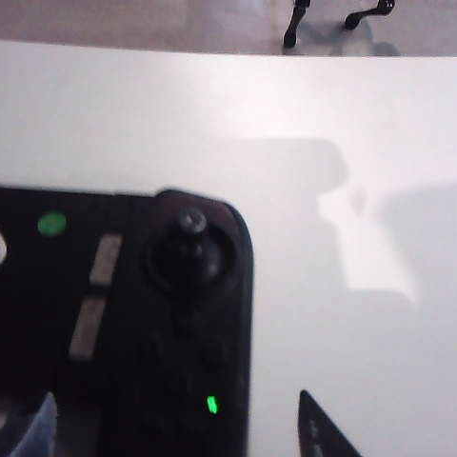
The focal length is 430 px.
To line the gripper up with the green light at (51, 223), it needs to move 5.2 cm left.
The remaining forward travel before the fingers are even with the green light at (51, 223) is 7.3 cm.
The distance separating the remote control from the fingertips is 4.7 cm.
